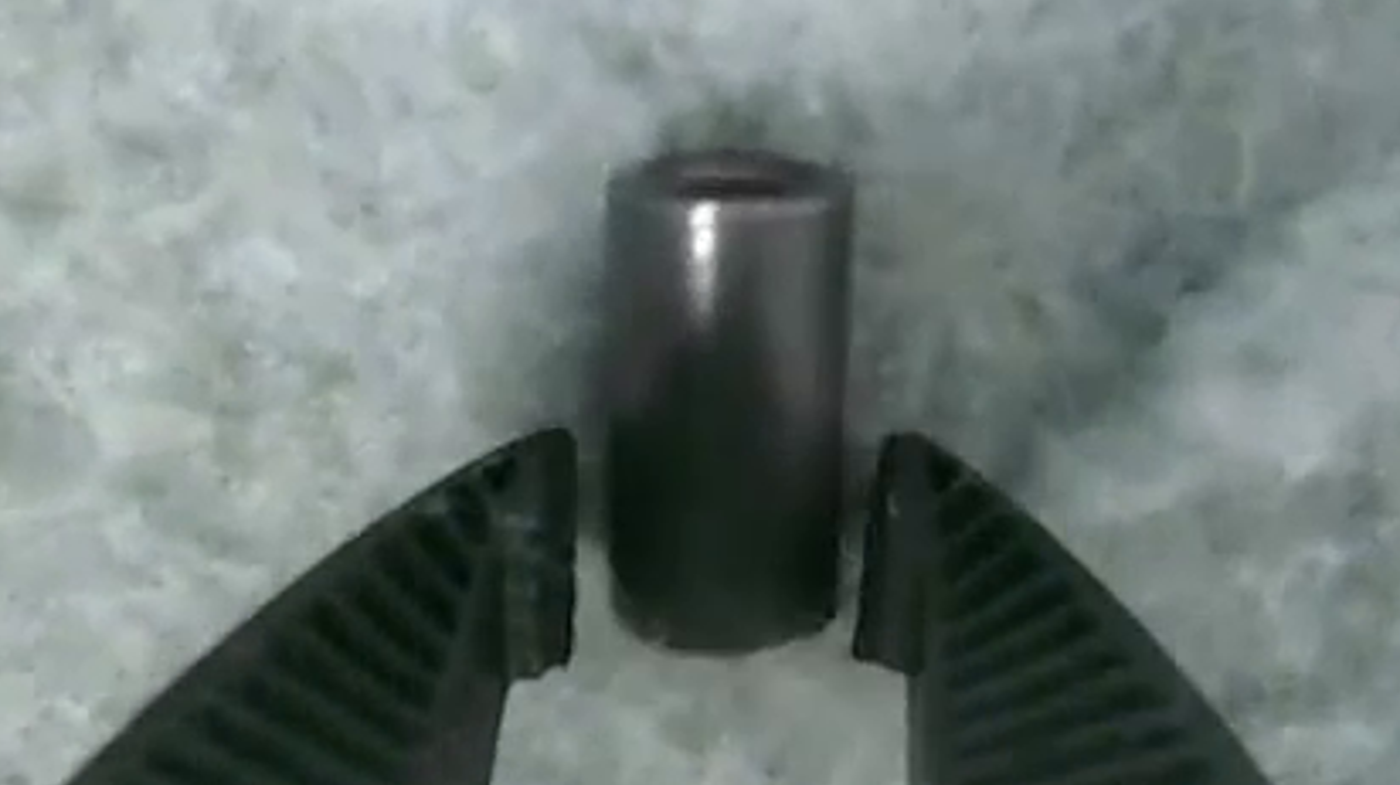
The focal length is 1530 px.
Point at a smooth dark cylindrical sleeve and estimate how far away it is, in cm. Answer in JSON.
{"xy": [725, 324], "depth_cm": 10.5}
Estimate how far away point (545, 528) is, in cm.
11.1
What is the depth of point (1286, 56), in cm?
12.1
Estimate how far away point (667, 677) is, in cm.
13.1
